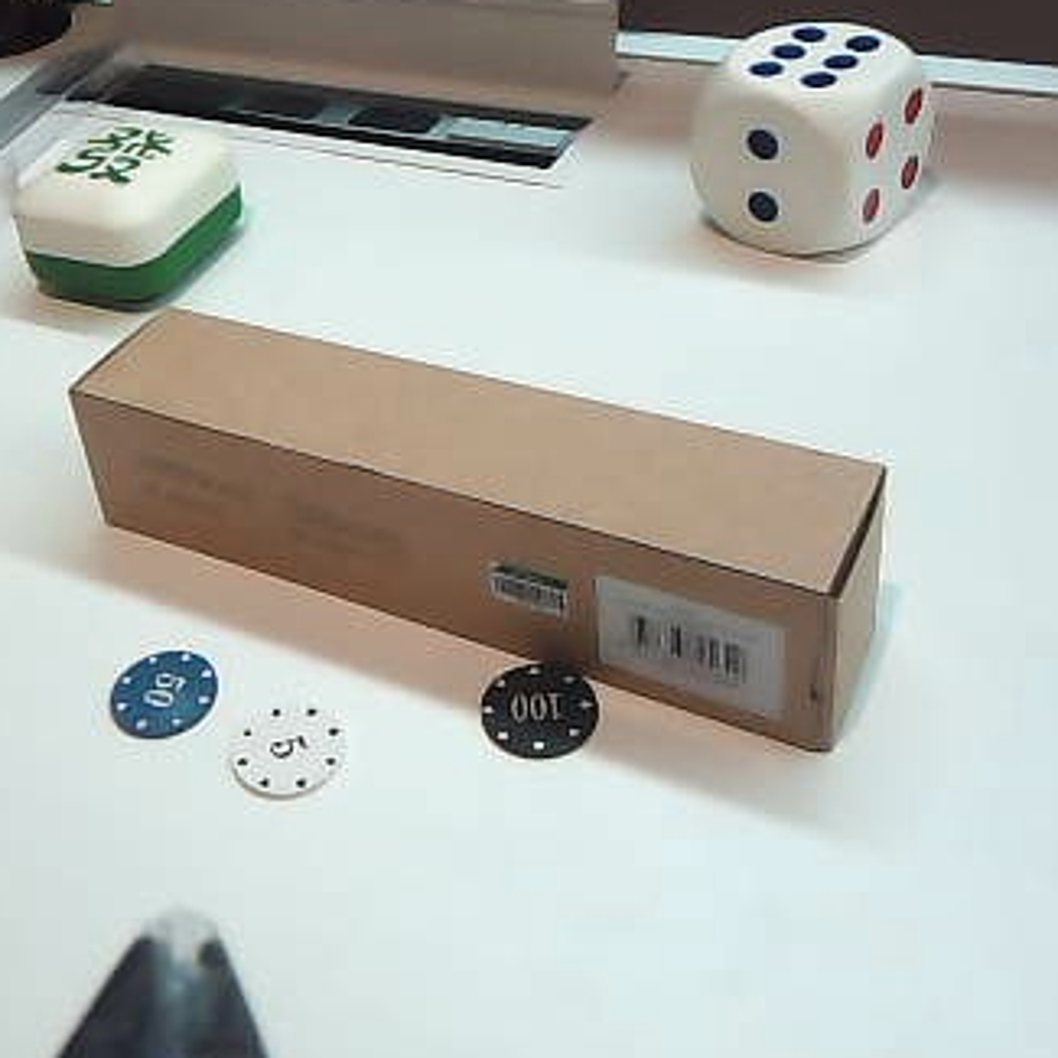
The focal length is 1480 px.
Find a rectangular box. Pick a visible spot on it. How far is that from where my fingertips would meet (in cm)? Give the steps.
Where the fingertips would meet: pixel (176, 942), depth ~ 9.6 cm
Rectangular box: pixel (476, 512), depth ~ 48.5 cm
Ahead = object depth - fingertip depth = 48.5 - 9.6 = 38.9 cm
Right of the fingertips ~ 6.2 cm
Down from the fingertips ~ 1.1 cm
Distance = sqrt(ahead**2 + right**2 + down**2) = sqrt(38.9**2 + 6.2**2 + 1.1**2) = 39.4 cm
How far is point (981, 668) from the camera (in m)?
0.479
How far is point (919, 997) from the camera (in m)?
0.395
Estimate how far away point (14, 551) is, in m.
0.599
